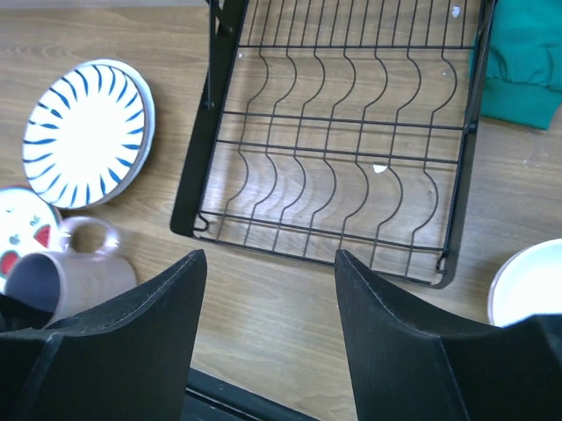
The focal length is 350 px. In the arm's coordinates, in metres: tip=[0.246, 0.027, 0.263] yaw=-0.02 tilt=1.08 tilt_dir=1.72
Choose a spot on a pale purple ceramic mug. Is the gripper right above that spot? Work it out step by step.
Pale purple ceramic mug: pixel (75, 274)
Spot straight below the gripper: (344, 268)
Offset right in the image ≈ -0.278 m
Offset up in the image ≈ -0.006 m
Image right, in the arm's axes = (cos(yaw), sin(yaw)) = (cos(-0.02), sin(-0.02)) = (1.000, -0.020)
Image up, in the arm's axes = (-sin(yaw), cos(yaw)) = (0.020, 1.000)
Move = offset right × image right + offset up × image up = -0.278 × (1.000, -0.020) + (-0.006) × (0.020, 1.000) = (-0.278, 0.000) m
Goal = tip + move = (0.246, 0.027) + (-0.278, 0.000) = (-0.032, 0.027) m
Length of the move = √((-0.278)² + 0.000²) = 0.278 m
Lined up (within 0.02 m)? 0.278 ≥ 0.02, so no
